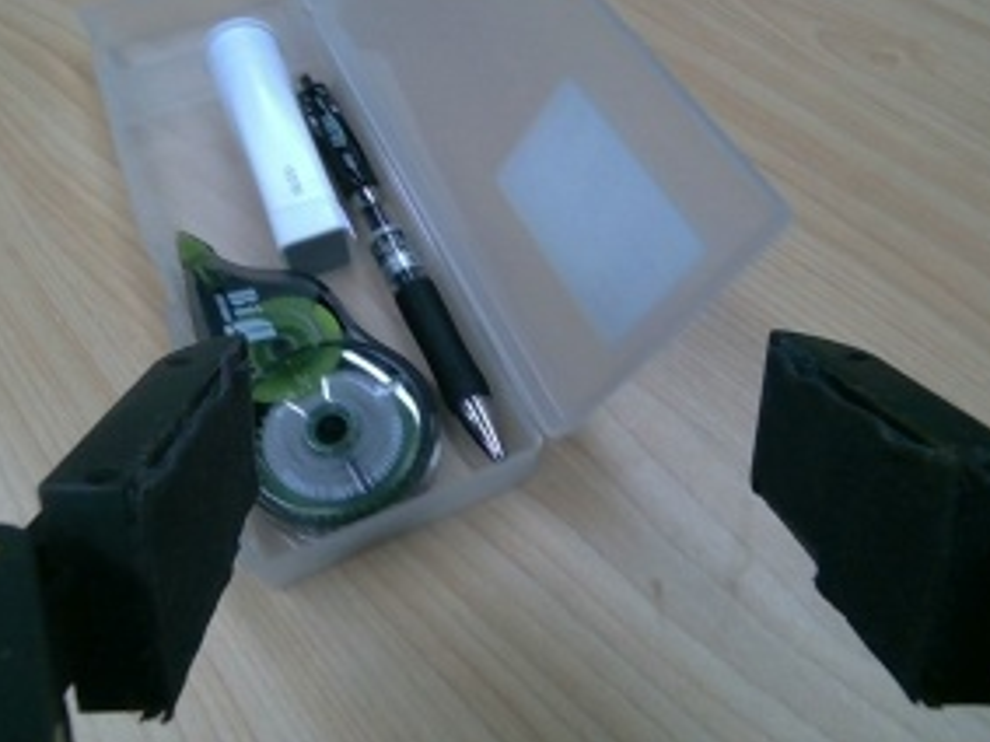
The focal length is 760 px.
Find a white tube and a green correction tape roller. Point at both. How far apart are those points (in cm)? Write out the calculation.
White tube: pixel (264, 131), depth ~ 22.2 cm
Green correction tape roller: pixel (309, 393), depth ~ 18.2 cm
Offset across the image ~ 7.6 cm
Depth offset = 22.2 - 18.2 = 4.0 cm
Distance = sqrt(offset across the image**2 + depth offset**2) = sqrt(7.6**2 + 4.0**2) = 8.6 cm
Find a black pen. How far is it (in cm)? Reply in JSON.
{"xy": [400, 264], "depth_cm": 20.8}
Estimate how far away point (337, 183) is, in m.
0.23
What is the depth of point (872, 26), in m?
0.27
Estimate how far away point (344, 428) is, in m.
0.18
